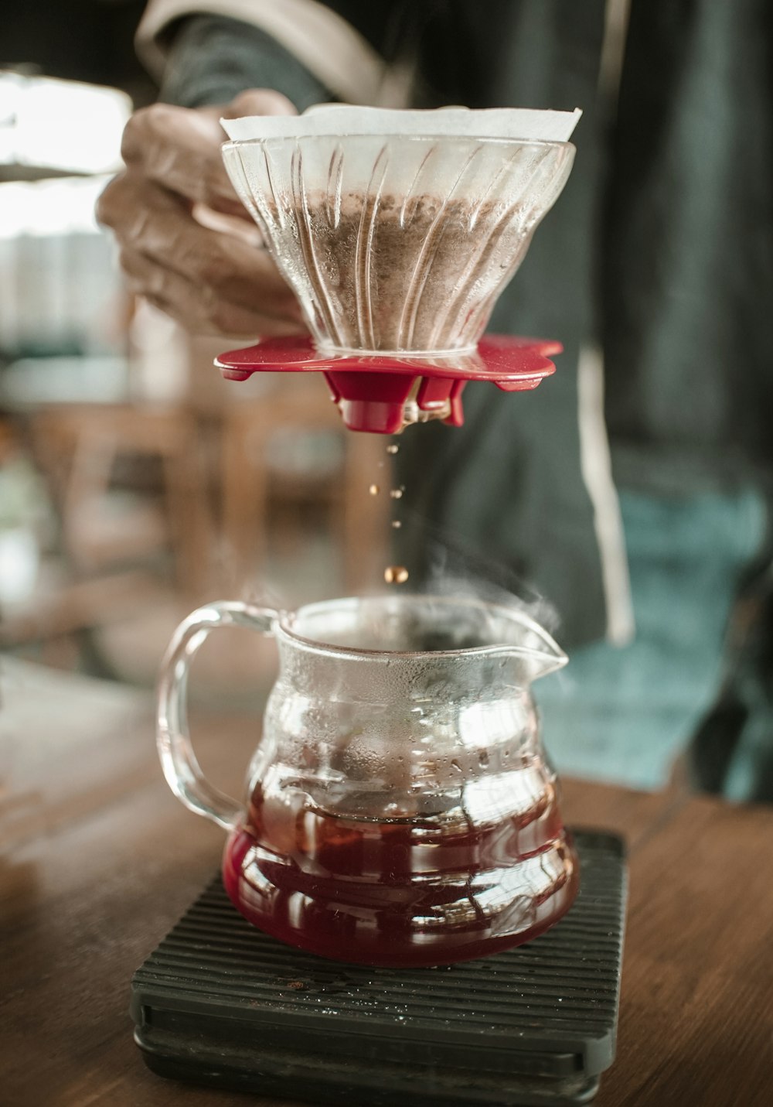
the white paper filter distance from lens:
47 cm
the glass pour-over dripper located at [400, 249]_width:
10 cm
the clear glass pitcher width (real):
13 cm
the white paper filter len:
10 cm
